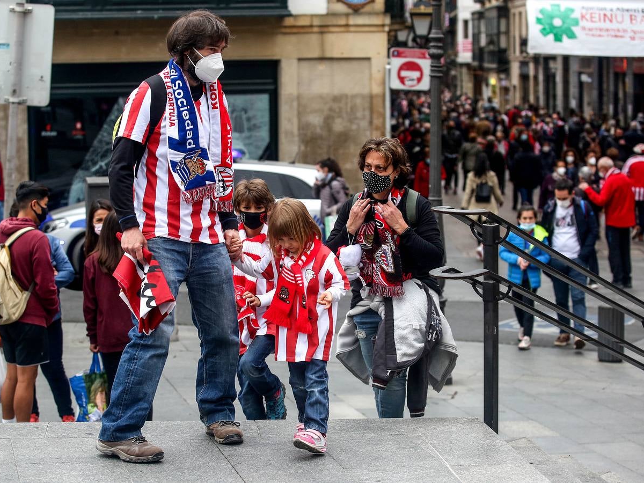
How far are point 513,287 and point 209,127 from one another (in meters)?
1.71

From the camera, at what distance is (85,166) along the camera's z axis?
1858 centimetres

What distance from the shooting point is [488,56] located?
7159cm

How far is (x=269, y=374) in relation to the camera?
5.65m

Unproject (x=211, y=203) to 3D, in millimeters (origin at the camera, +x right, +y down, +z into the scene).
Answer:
(-474, -164, 4499)

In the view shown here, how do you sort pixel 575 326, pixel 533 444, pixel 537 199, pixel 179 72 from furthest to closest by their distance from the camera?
1. pixel 537 199
2. pixel 575 326
3. pixel 533 444
4. pixel 179 72

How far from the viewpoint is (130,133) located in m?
4.24

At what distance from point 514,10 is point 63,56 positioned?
1991 inches

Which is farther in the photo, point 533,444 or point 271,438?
point 533,444

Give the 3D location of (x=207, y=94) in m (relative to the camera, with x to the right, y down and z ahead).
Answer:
(-0.49, -0.62, 4.47)

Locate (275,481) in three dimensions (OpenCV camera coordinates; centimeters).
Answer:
(-19, 97, 424)

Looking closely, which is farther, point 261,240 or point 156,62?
point 156,62

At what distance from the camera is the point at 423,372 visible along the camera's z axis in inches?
212

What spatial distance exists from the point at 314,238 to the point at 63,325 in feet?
23.5

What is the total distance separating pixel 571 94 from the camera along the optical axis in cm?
5188

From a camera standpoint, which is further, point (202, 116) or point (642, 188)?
point (642, 188)

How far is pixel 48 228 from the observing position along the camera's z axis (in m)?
13.0

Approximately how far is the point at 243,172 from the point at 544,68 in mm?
47070

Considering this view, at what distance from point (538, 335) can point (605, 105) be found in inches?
1359

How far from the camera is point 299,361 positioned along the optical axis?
4894 mm

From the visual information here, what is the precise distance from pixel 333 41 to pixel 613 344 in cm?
1061

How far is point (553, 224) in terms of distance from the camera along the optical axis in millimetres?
11116

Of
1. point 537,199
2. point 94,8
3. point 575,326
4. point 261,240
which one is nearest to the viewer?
point 261,240
